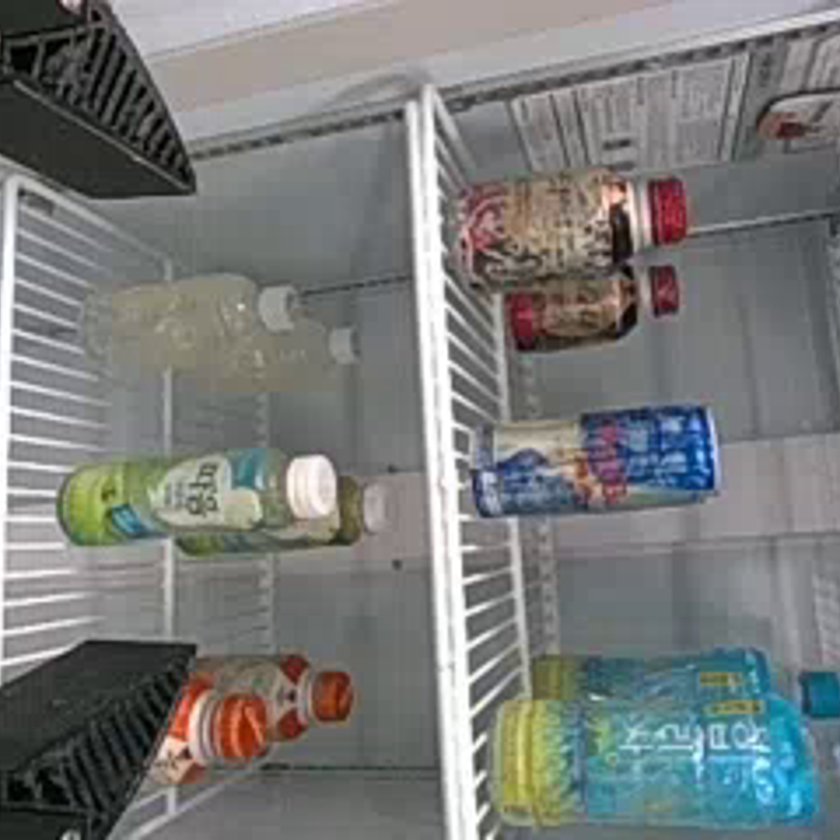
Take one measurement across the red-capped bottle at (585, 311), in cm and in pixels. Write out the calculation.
True size ≈ 12.7 cm
Edge pixels: (509, 328), (677, 292)
Apparent size = √((677 − 509)² + (328 − 292)²) = 172 px
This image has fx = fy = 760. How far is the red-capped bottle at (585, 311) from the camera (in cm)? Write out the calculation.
Distance = focal length × true size / apparent size = 760 × 12.7 / 172 = 56.1 cm
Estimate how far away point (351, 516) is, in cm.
58.3
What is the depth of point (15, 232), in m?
0.484
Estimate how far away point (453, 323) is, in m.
0.461
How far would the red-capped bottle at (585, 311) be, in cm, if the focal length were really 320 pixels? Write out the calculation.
Distance = focal length × true size / apparent size = 320 × 12.7 / 172 = 23.6 cm
